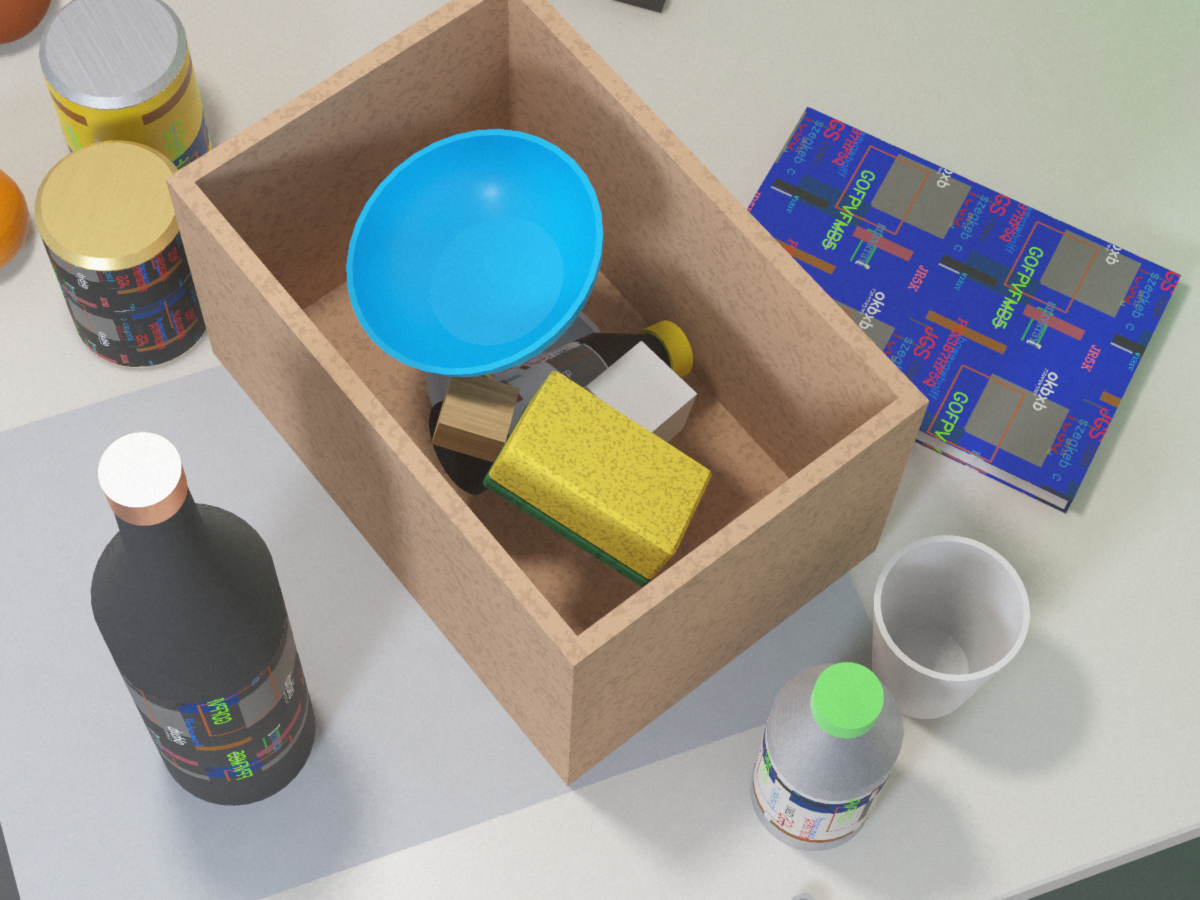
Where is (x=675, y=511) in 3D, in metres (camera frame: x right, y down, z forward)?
(0.034, 0.027, 1.001)

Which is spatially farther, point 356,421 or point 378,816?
point 378,816

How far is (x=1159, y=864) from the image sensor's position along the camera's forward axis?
171.8 cm

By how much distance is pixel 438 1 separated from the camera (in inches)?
50.33

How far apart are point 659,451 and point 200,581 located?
236 millimetres

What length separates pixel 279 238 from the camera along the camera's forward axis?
1.113 m

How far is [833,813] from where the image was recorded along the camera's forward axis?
39.91 inches

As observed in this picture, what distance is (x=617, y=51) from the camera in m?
1.267

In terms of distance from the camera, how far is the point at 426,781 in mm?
1080

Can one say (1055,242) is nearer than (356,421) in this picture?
No

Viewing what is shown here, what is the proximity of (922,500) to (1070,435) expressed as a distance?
0.274 feet

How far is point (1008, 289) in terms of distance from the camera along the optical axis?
3.904ft

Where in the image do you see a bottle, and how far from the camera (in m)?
(199,631), 0.891 m

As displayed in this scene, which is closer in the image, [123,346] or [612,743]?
[612,743]

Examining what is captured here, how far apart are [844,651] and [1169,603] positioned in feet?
0.553

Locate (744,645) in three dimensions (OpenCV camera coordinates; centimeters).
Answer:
(7.1, 9.6, 110.5)

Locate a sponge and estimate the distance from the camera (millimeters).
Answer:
[598,479], 991 millimeters

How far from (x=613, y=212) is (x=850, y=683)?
0.981 feet

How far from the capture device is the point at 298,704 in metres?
1.024
